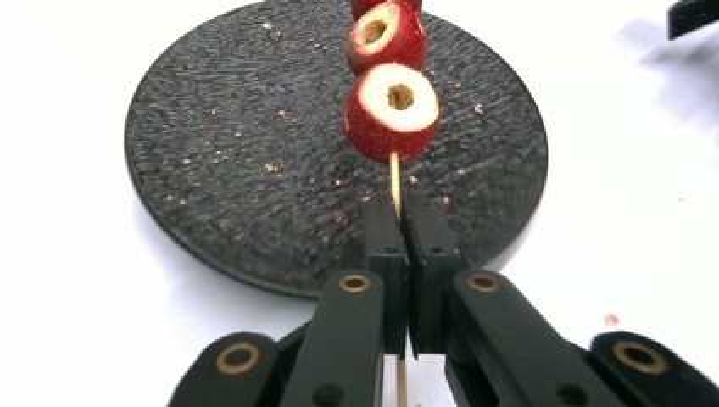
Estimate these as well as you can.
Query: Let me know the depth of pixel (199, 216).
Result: 0.150 m
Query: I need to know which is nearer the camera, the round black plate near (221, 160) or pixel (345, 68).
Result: the round black plate near (221, 160)
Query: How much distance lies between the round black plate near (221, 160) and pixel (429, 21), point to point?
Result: 0.163 m
